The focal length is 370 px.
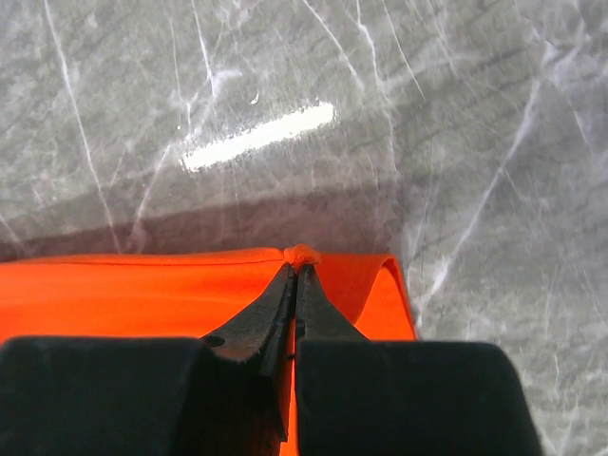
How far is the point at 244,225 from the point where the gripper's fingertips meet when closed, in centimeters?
11.3

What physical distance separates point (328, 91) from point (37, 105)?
22.9cm

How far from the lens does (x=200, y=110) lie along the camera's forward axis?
0.23 m

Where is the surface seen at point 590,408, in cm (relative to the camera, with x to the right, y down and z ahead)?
(16.4, 10.7, 21.7)

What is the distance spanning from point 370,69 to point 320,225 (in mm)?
94

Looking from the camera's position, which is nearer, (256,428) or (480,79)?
(256,428)

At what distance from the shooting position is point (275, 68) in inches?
8.19

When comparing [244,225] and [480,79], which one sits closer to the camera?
[480,79]

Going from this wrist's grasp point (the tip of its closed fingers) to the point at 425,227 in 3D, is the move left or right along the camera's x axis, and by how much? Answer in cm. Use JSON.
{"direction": "right", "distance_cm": 7.0}

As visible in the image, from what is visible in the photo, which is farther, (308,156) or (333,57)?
(308,156)

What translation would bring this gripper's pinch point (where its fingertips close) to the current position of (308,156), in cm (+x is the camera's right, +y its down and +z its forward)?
(0.3, -6.0, 7.1)

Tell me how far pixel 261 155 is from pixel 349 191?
0.192ft

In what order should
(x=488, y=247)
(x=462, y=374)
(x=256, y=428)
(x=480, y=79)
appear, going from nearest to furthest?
(x=462, y=374)
(x=256, y=428)
(x=480, y=79)
(x=488, y=247)

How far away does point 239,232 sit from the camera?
25.6 cm

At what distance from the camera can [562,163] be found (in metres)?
0.18

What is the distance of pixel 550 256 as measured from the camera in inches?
7.66

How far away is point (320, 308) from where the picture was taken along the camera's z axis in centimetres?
9.7

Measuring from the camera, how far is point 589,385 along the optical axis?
0.21 metres

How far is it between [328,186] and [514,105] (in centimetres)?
10.4

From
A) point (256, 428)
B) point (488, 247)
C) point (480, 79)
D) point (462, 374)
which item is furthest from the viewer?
point (488, 247)

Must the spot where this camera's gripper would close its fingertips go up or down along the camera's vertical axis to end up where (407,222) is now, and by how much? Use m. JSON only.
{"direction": "up", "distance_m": 0.020}

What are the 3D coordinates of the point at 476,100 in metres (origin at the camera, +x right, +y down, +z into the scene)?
(0.080, -0.061, 0.181)

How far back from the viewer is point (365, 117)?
0.660ft

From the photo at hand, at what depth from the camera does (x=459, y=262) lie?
0.21 metres

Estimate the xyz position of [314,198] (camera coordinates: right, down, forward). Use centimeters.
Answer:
(0.2, -1.7, 22.8)

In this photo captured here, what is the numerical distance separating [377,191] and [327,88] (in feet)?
0.21

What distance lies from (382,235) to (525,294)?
8.5 cm
